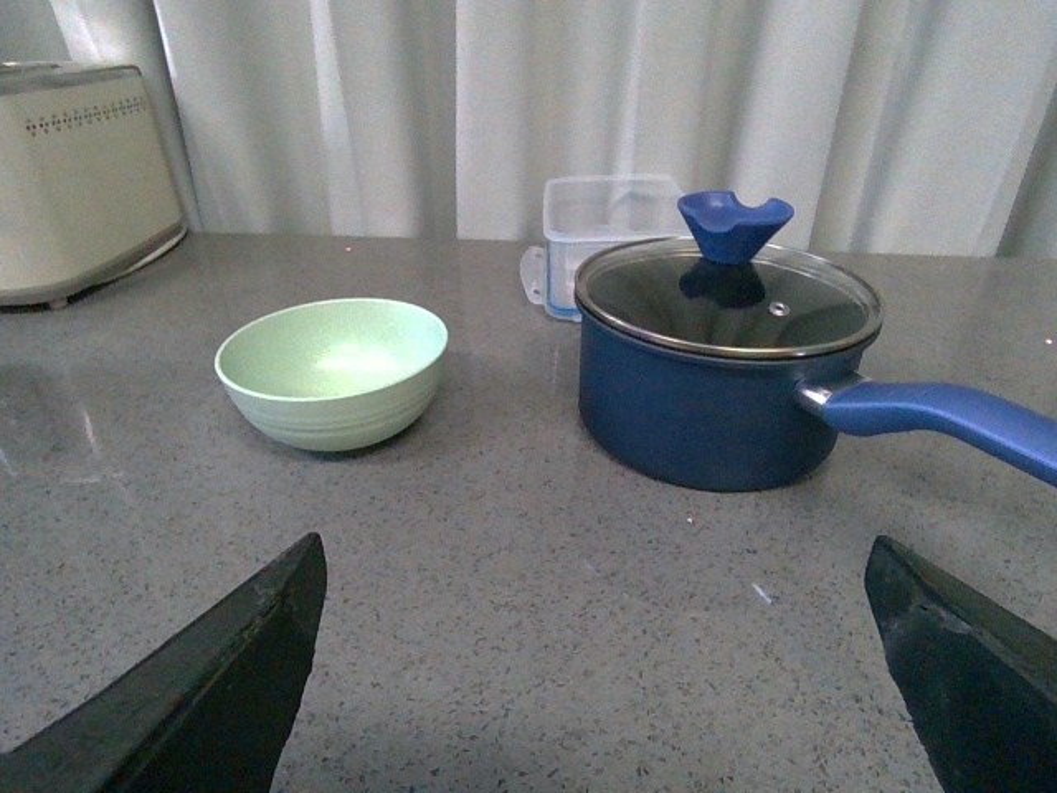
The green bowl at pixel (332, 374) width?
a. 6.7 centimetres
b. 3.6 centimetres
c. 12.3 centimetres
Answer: c.
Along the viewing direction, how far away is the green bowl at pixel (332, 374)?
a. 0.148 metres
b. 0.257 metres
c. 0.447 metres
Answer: c.
